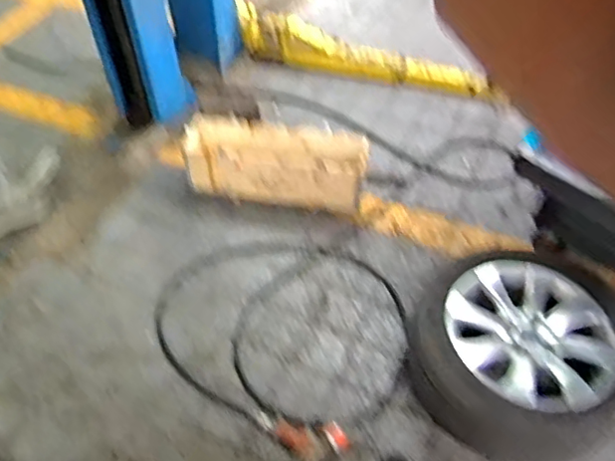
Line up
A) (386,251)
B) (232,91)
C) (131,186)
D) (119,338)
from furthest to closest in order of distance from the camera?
(232,91), (131,186), (386,251), (119,338)

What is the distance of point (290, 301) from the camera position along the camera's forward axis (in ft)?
6.264

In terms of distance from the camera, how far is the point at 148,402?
1.679m

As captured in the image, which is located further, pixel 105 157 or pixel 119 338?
pixel 105 157

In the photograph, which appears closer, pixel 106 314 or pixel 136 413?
pixel 136 413

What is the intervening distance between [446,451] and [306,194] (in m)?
0.966

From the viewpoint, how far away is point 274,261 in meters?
2.014

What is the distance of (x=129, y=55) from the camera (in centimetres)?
229.2

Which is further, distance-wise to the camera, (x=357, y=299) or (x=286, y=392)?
(x=357, y=299)

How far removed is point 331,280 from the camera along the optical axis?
1955mm

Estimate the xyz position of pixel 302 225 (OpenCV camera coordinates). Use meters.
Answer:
(-0.021, -0.018, 2.098)

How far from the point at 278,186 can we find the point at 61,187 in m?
0.881

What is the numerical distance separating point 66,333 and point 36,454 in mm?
385

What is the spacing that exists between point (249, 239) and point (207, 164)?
0.315 m

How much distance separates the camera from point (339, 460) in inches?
59.94

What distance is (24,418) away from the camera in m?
1.655

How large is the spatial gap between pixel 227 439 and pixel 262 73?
66.48 inches

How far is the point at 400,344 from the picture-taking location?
70.83 inches

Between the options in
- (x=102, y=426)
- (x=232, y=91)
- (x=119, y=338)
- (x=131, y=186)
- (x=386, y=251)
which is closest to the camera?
(x=102, y=426)

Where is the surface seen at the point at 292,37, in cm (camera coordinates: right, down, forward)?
(-7.5, -93.5, 276.2)

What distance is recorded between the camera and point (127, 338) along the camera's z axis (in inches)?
71.75

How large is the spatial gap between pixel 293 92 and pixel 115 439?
169.0 cm

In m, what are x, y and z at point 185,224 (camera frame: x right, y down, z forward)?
(-0.462, -0.023, 2.146)
